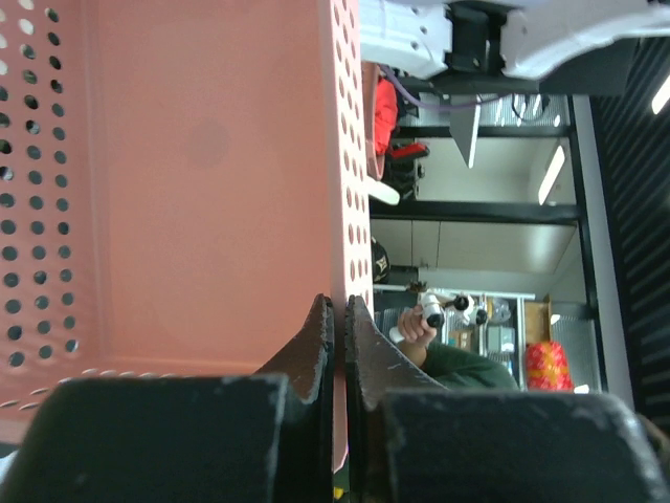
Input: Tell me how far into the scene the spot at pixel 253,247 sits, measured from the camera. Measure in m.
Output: Depth: 0.237 m.
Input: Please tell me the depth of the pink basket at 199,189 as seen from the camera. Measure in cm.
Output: About 24.6 cm.
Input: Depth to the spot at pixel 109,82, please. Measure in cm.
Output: Approximately 26.1 cm.
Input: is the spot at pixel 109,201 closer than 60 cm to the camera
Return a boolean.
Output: true
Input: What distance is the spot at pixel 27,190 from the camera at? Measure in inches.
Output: Estimated at 9.0 in.
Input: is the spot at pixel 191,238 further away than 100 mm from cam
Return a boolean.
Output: true
